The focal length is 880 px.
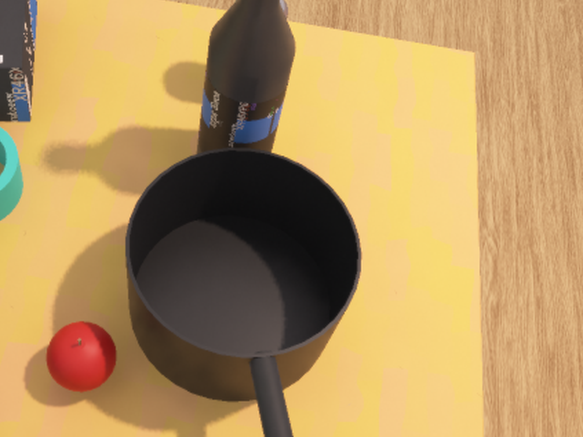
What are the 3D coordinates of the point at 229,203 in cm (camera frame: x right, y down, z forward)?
(-6.1, -1.5, 86.4)

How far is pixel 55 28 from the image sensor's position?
0.977 meters

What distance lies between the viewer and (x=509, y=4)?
2.209 metres

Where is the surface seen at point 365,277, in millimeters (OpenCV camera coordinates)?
(73, 58, 878)

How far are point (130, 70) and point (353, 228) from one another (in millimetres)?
347

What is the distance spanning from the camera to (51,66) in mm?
949

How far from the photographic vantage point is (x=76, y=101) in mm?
931

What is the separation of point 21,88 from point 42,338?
0.250 m

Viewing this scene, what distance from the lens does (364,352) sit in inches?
32.96

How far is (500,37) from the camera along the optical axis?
214.6 cm

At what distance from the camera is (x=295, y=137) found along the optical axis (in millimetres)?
951

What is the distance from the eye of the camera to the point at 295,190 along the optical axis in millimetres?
823

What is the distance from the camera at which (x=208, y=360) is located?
0.709 meters

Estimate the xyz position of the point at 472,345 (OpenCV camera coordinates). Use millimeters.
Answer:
(173, 121, 858)

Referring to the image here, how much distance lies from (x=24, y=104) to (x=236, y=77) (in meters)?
0.261
